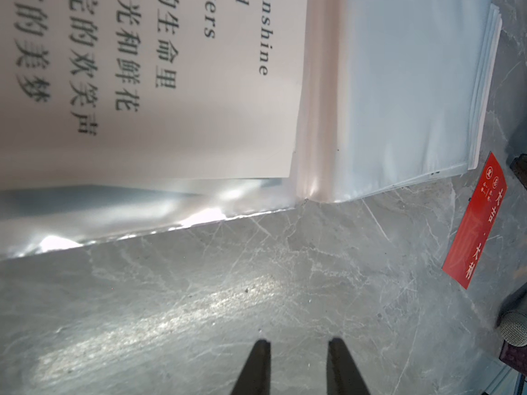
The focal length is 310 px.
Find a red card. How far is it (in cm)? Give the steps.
Position in the image: (485, 203)
Opposite edges: (454, 279), (500, 166)
Size in pixels = √((500 − 454)² + (279 − 166)²) = 122 px
Physical size ≈ 14.6 cm
Depth = focal length × physical size / size in pixels = 310 × 14.6 / 122 = 37.1 cm
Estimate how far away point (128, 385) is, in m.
0.150
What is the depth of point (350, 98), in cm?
17.2
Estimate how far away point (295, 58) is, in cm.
14.6
